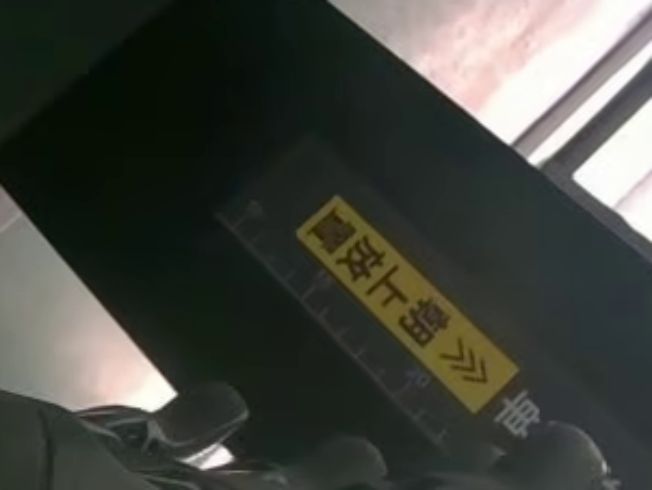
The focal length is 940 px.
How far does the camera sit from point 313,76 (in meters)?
0.350

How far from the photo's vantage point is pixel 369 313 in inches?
12.10

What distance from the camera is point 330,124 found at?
1.112 ft

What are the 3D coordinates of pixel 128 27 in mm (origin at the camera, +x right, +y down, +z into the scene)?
(-82, -91, 388)

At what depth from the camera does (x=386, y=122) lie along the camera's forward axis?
33.3 centimetres

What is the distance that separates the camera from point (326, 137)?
33.7 centimetres

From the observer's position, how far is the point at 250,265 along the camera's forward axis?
0.325 m

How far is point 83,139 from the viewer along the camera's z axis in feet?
1.210

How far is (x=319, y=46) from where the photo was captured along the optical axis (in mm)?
356

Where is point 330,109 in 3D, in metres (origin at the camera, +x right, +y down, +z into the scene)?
(0.002, -0.050, 0.341)

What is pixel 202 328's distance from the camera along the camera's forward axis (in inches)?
12.62

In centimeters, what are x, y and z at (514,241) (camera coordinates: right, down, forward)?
(6.2, -0.1, 30.5)
